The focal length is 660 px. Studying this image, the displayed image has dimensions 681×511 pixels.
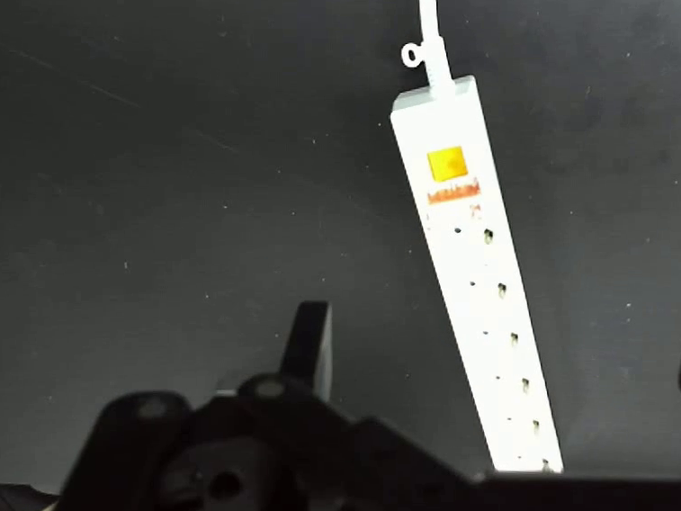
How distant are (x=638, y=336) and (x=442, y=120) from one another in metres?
0.23

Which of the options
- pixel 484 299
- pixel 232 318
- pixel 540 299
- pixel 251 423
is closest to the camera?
pixel 251 423

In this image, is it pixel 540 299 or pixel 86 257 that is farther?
pixel 86 257

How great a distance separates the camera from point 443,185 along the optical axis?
388mm

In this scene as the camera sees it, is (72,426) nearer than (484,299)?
No

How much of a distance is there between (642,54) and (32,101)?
15.28 inches

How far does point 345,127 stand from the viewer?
42.2 centimetres

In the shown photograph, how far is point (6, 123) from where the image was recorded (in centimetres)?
47.1

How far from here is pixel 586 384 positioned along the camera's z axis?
49.4 cm

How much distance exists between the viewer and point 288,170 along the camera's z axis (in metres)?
0.45

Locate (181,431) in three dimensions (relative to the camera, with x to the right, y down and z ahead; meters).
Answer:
(-0.025, 0.028, 0.108)

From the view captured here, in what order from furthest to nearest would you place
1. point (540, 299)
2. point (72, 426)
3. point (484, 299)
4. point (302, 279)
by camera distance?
point (72, 426), point (302, 279), point (540, 299), point (484, 299)

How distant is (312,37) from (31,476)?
1.749 feet

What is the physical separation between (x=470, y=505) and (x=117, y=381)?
1.810 feet

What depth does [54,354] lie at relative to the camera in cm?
57.9

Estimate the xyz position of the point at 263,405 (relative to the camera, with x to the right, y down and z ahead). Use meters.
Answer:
(-0.013, 0.025, 0.112)

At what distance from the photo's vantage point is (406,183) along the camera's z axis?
1.424ft

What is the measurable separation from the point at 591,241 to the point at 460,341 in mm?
111

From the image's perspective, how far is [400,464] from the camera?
88 millimetres

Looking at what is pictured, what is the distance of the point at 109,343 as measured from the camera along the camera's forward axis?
0.56m

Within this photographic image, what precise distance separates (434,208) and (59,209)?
281mm

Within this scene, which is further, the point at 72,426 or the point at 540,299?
the point at 72,426

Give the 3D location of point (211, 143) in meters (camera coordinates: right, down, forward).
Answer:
(-0.085, -0.075, 0.447)
